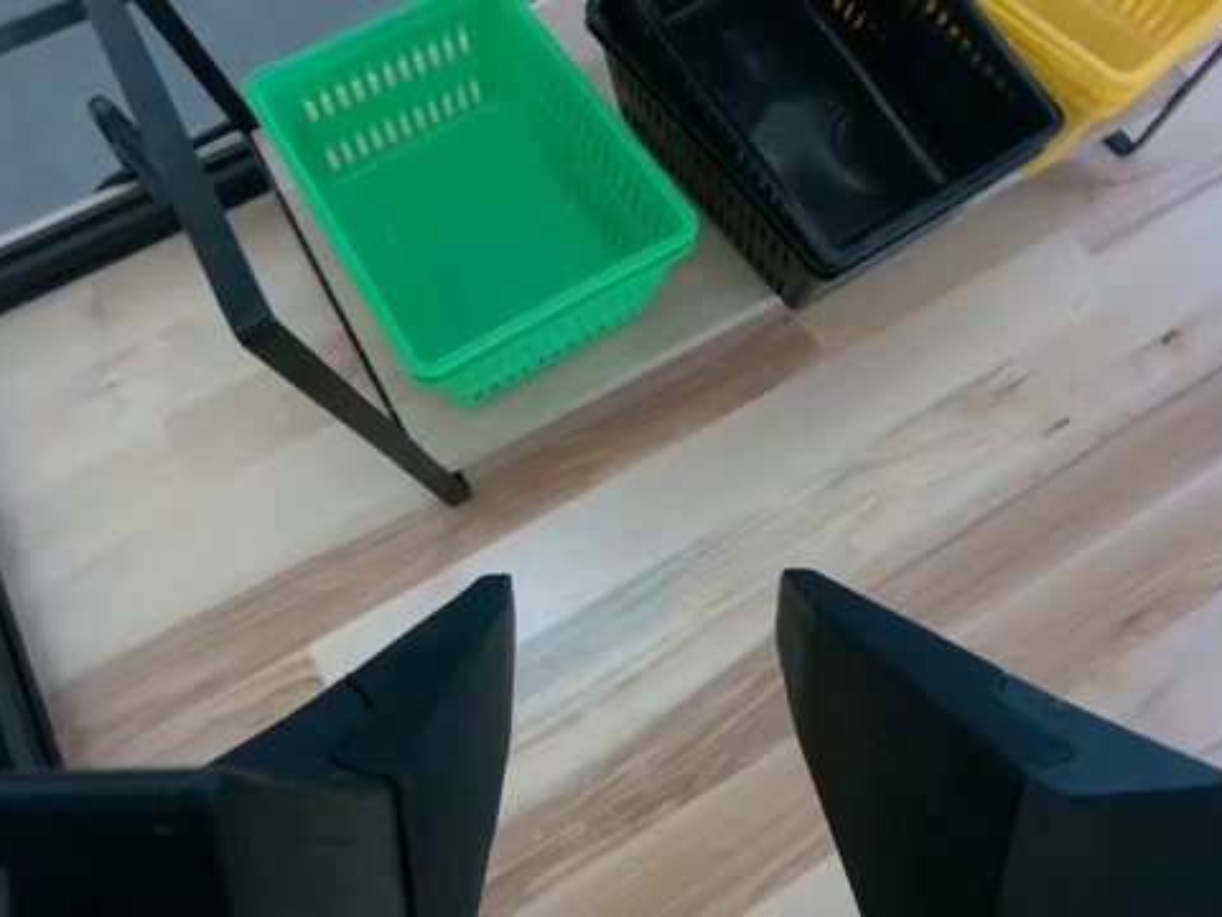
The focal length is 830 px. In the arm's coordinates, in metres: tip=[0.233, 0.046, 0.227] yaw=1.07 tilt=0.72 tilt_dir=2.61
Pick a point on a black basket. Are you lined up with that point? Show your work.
Black basket: at (841, 103)
Spot straight below the gripper: (581, 731)
Error right in the image ~ 0.118 m
Error up in the image ~ 0.266 m
Image right, in the arm's axes = (cos(yaw), sin(yaw)) = (cos(1.07), sin(1.07)) = (0.480, 0.877)
Image up, in the arm's axes = (-sin(yaw), cos(yaw)) = (-0.877, 0.480)
Move = error right * image right + error up * image up = 0.118 * (0.480, 0.877) + 0.266 * (-0.877, 0.480) = (-0.177, 0.231) m
New position = tip + move = (0.233, 0.046) + (-0.177, 0.231) = (0.056, 0.277) m
Length of the move = sqrt((-0.177)**2 + 0.231**2) = 0.291 m
Lined up (within 0.02 m)? 0.291 >= 0.02, so no
